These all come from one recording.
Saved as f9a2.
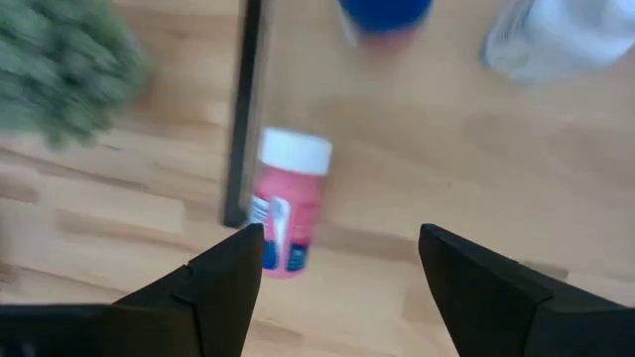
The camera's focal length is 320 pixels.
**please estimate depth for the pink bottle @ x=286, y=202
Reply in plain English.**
From the lens, the pink bottle @ x=286, y=202 is about 167 millimeters away.

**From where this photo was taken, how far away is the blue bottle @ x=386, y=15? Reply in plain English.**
Looking through the camera, the blue bottle @ x=386, y=15 is about 118 millimeters away.

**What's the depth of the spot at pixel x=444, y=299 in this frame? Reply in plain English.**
The z-distance from the camera to the spot at pixel x=444, y=299 is 91 millimeters.

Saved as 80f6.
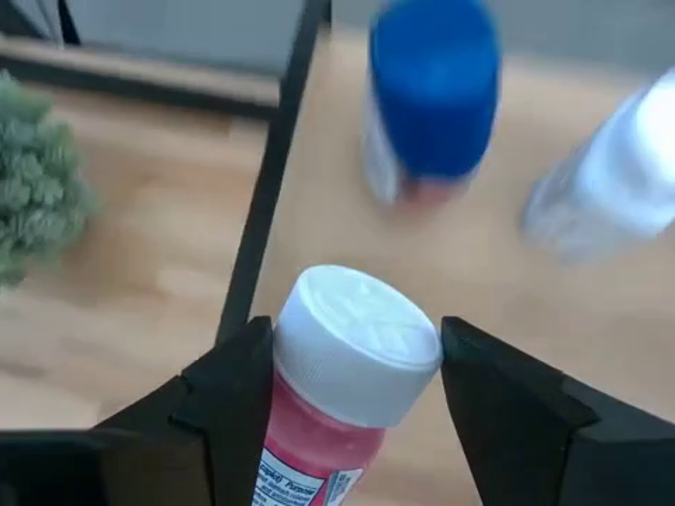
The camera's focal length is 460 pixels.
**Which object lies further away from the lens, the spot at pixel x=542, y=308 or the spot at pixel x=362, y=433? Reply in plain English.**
Between the spot at pixel x=542, y=308 and the spot at pixel x=362, y=433, the greater distance from the camera belongs to the spot at pixel x=542, y=308.

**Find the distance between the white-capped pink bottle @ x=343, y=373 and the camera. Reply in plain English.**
In this image, the depth of the white-capped pink bottle @ x=343, y=373 is roughly 93 millimeters.

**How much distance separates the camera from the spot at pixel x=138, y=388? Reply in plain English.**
The range from the camera to the spot at pixel x=138, y=388 is 357 millimeters.

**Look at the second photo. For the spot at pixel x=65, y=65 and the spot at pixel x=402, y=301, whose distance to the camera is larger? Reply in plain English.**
When the spot at pixel x=65, y=65 and the spot at pixel x=402, y=301 are compared by camera distance, the farther is the spot at pixel x=65, y=65.

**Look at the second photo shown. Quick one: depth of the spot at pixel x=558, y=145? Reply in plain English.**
The depth of the spot at pixel x=558, y=145 is 237 millimeters.

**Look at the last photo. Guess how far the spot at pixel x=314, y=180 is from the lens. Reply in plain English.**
Relative to the camera, the spot at pixel x=314, y=180 sits at a depth of 234 millimeters.

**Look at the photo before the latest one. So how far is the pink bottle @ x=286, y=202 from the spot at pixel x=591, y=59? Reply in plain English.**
Going straight from the pink bottle @ x=286, y=202 to the spot at pixel x=591, y=59 covers 141 millimeters.

